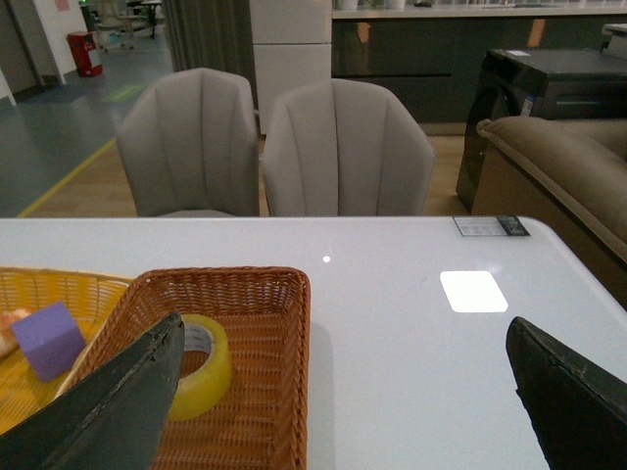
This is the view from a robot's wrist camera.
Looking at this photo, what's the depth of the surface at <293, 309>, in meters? 0.513
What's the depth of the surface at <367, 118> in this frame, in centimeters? 102.6
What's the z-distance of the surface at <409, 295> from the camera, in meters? 0.624
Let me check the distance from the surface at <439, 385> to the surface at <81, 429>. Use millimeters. 486
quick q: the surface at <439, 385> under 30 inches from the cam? yes
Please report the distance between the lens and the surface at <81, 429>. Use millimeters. 62
